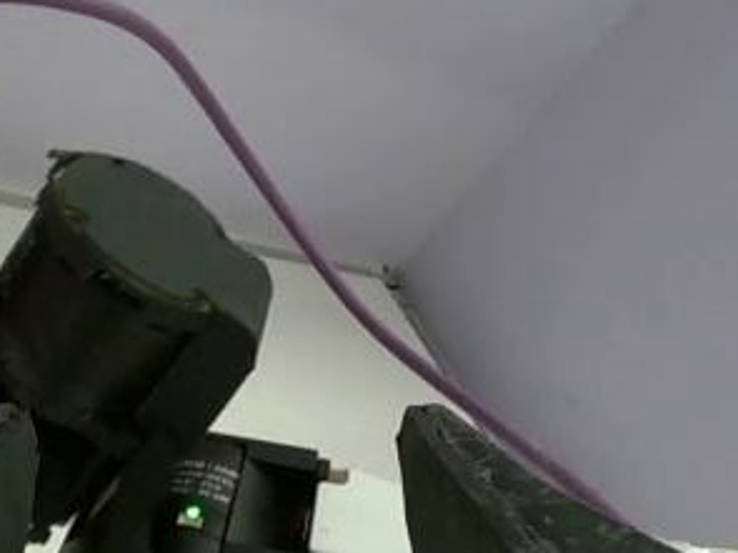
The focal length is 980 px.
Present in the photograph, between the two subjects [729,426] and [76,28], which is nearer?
[76,28]

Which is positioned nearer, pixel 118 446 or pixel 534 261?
pixel 118 446

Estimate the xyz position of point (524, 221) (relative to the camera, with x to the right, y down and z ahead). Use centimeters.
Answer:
(16.0, -5.7, 106.2)

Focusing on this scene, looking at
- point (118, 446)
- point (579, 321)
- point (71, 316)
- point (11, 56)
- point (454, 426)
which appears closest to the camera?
point (454, 426)

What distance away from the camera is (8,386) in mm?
250

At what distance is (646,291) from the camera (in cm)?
95.8

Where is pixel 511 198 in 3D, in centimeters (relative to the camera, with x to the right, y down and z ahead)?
(14.9, -8.2, 107.6)

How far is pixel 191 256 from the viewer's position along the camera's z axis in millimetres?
257

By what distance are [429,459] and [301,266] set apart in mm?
868

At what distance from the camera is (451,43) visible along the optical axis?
0.93 metres

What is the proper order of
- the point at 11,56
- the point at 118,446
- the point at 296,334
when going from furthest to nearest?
the point at 296,334, the point at 11,56, the point at 118,446

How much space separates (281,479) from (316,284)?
669mm

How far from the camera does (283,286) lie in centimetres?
93.3

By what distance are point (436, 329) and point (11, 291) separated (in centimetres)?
89.2

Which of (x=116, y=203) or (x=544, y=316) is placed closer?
(x=116, y=203)

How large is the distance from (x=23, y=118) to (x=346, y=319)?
1.199ft

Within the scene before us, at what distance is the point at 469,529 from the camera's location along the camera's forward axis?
0.10 metres

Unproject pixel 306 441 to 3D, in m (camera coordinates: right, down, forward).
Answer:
(-0.051, 0.131, 0.773)

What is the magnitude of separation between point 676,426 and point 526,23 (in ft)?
1.31

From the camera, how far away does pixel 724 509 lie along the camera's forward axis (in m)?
0.88

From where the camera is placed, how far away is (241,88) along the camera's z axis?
2.795 feet

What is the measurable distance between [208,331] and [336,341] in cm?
67.2

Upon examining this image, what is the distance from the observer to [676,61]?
3.180 feet
